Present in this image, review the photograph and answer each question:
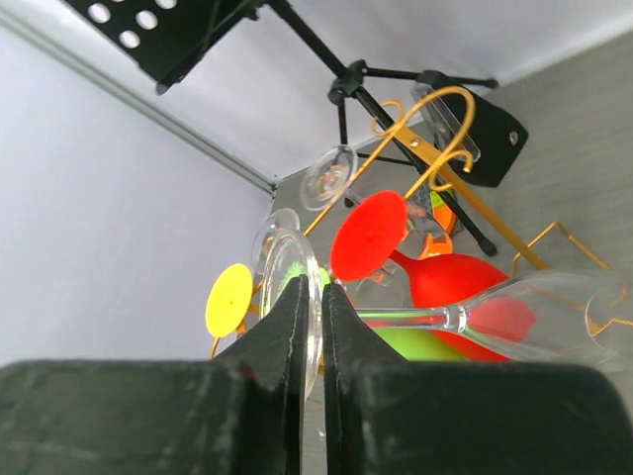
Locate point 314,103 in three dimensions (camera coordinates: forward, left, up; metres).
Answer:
(0.919, 0.005, 0.288)

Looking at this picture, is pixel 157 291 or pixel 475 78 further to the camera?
pixel 157 291

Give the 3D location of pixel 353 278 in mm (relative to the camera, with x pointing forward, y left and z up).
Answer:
(302, -26, -29)

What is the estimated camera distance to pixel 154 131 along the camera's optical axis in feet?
3.387

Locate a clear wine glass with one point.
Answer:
[586, 319]

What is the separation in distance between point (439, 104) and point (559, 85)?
0.231 m

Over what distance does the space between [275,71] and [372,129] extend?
238 mm

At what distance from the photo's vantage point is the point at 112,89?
37.93 inches

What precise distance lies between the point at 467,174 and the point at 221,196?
2.180ft

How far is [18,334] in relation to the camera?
2.541 feet

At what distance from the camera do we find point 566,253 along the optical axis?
21.43 inches

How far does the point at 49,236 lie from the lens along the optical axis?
2.747ft

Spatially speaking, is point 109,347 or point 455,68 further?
point 109,347

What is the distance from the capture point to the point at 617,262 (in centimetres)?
49.6

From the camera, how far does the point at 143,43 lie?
0.562 meters

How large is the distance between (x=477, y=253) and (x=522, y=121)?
235 millimetres

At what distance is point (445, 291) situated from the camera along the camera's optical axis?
32.8cm

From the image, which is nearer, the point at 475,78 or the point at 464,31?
the point at 464,31
